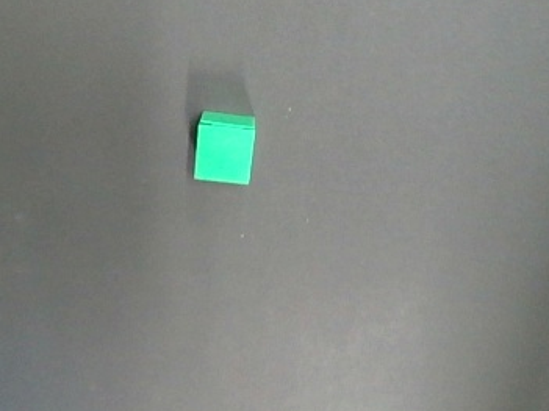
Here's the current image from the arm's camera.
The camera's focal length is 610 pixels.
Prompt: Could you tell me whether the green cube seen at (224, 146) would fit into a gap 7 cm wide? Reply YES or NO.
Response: YES

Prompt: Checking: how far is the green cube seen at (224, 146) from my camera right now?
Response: approximately 382 mm

